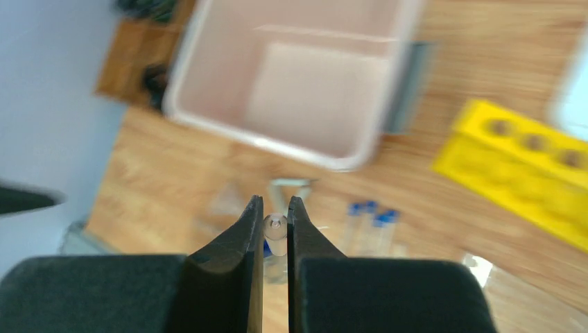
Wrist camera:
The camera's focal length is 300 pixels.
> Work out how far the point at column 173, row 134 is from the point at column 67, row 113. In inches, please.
About 9.3 inches.
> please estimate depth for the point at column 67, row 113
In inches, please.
About 24.4 inches.
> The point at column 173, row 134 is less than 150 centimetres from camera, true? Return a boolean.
True
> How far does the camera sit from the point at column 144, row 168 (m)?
About 0.615 metres.
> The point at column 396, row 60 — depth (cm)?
About 29.6 centimetres.
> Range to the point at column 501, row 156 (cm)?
About 34.7 centimetres.
